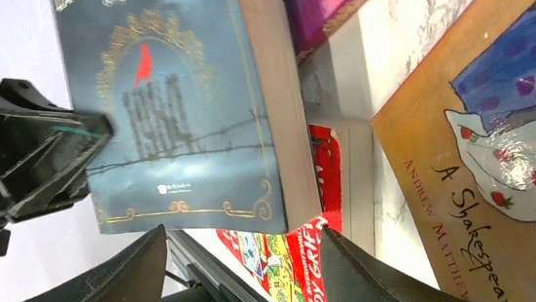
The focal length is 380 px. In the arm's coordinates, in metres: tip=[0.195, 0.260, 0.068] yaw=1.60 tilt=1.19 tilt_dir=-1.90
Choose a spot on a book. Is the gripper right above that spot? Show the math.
Book: at (177, 48)
Spot straight below the gripper: (287, 224)
Offset right in the image: about -0.064 m
Offset up in the image: about 0.060 m
Image right, in the arm's axes = (cos(yaw), sin(yaw)) = (cos(1.60), sin(1.60)) = (-0.029, 1.000)
Image up, in the arm's axes = (-sin(yaw), cos(yaw)) = (-1.000, -0.029)
Move = offset right * image right + offset up * image up = -0.064 * (-0.029, 1.000) + 0.060 * (-1.000, -0.029) = (-0.058, -0.066) m
New position = tip + move = (0.195, 0.260) + (-0.058, -0.066) = (0.137, 0.194) m
Distance to move = sqrt((-0.058)^2 + (-0.066)^2) = 0.088 m
Lined up (within 0.02 m)? 0.088 >= 0.02, so no
